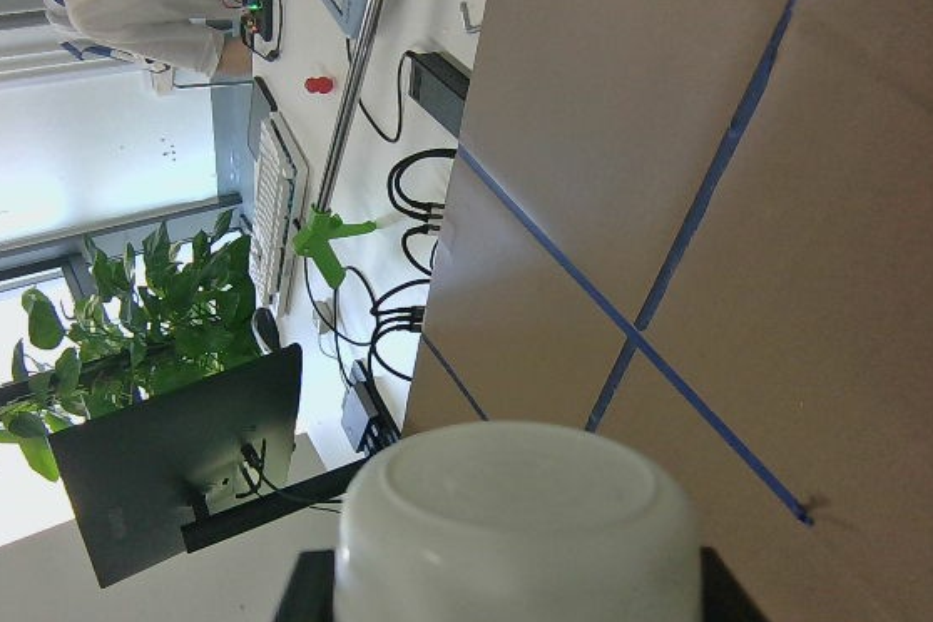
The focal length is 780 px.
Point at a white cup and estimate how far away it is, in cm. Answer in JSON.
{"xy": [519, 559], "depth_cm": 10.4}
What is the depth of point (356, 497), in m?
0.122
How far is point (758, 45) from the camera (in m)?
0.400
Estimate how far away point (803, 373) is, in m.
0.434
